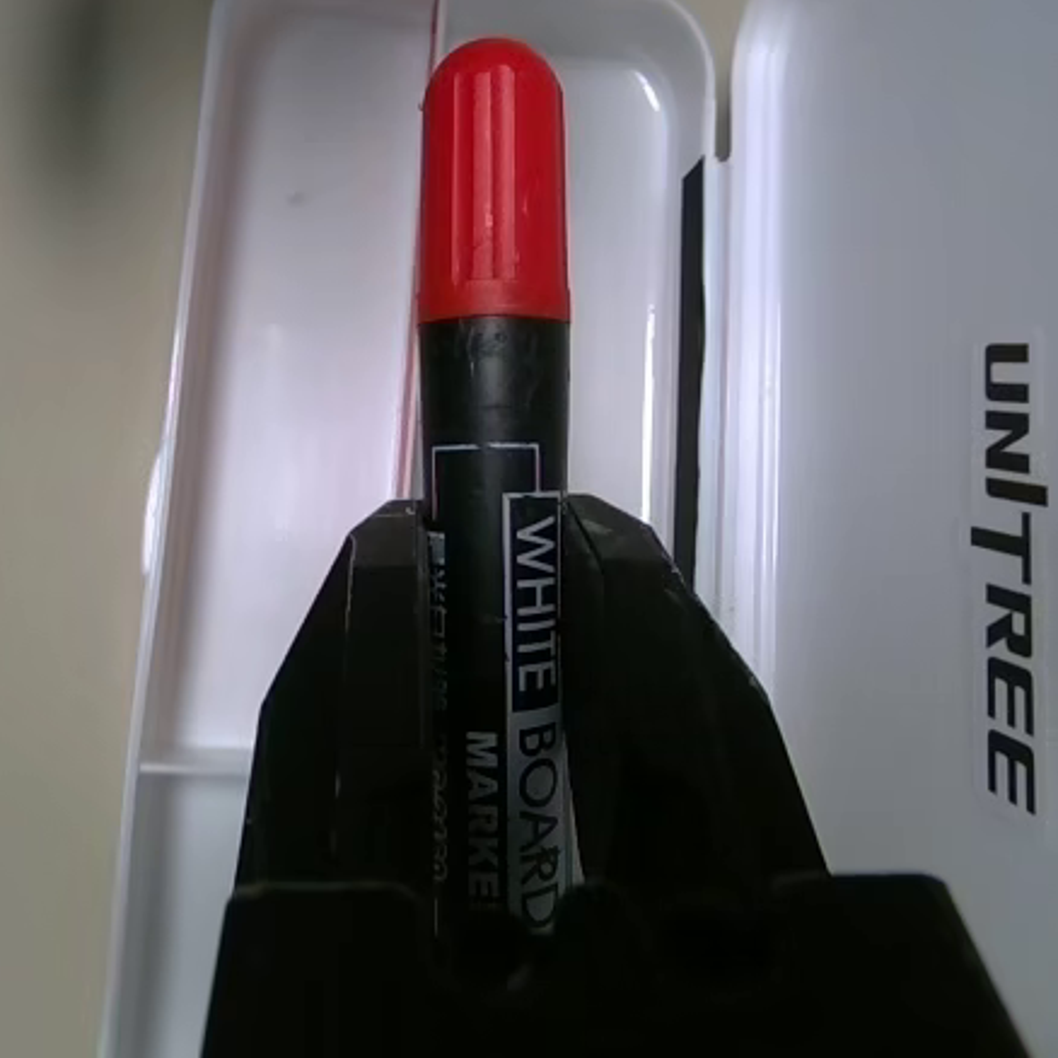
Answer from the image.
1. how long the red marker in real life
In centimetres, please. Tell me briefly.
The longest visible dimension of the red marker is 9.9 cm.
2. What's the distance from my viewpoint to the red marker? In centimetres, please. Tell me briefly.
The red marker has a depth from the camera of 11.0 cm.
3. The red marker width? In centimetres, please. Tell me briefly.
In reality, the red marker is 1.6 cm wide.
